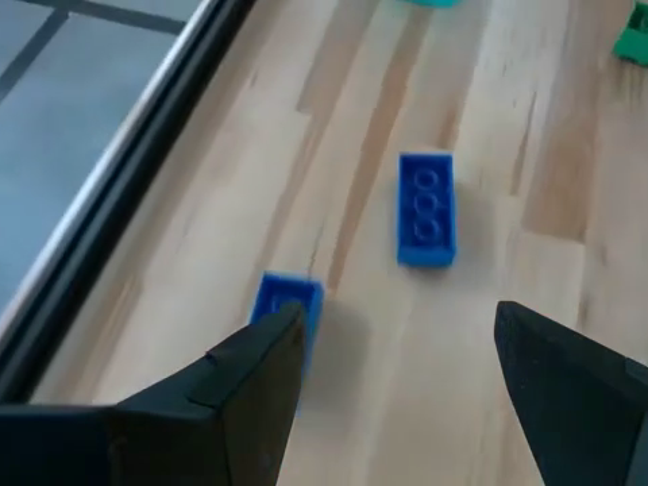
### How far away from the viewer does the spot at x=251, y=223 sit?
Roughly 281 millimeters

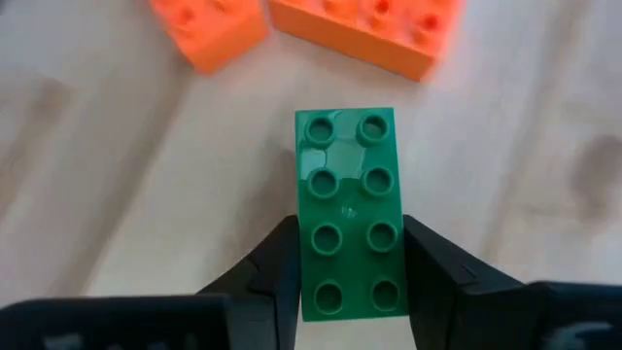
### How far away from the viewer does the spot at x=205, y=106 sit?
Roughly 125 millimeters

